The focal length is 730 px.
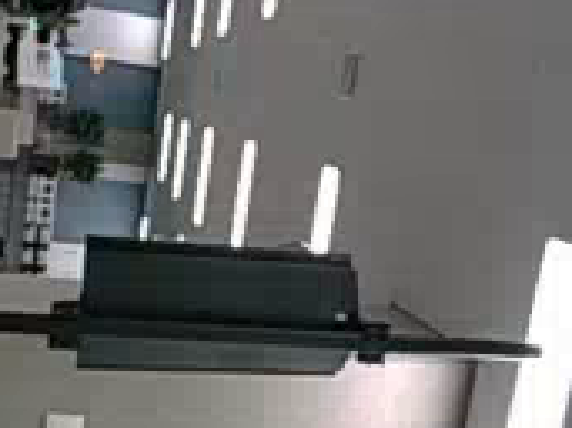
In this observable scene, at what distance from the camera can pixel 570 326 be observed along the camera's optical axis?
2.322 metres

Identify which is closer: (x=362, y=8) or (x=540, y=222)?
(x=540, y=222)

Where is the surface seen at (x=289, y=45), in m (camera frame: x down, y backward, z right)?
(-1.329, -5.737, 0.024)

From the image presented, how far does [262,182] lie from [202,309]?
14.049 ft

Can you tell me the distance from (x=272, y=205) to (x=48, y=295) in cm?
329.0

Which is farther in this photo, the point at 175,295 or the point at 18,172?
the point at 18,172

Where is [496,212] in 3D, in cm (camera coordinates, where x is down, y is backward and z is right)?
(-0.5, -280.2, 81.2)

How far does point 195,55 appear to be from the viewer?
9.448 m

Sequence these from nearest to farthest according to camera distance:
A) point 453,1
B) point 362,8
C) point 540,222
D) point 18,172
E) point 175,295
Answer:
1. point 175,295
2. point 540,222
3. point 453,1
4. point 362,8
5. point 18,172

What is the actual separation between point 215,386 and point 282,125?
3.386 meters

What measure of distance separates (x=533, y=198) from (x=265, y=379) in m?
1.154

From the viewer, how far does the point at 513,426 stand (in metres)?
2.533

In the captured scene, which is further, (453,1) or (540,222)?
(453,1)

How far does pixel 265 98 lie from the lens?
6.239 meters

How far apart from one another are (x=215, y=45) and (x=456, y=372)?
21.177 feet

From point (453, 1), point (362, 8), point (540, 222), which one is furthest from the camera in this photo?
point (362, 8)

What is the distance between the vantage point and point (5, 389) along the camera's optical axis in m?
2.329

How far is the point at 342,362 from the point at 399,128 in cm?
197.6

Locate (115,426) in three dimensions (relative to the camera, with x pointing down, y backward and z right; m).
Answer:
(0.728, -2.451, -0.584)

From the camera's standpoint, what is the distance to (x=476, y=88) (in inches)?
119.58

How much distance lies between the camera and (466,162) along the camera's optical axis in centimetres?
305.2

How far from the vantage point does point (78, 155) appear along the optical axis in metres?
10.310

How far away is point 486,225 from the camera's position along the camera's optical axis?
112.48 inches
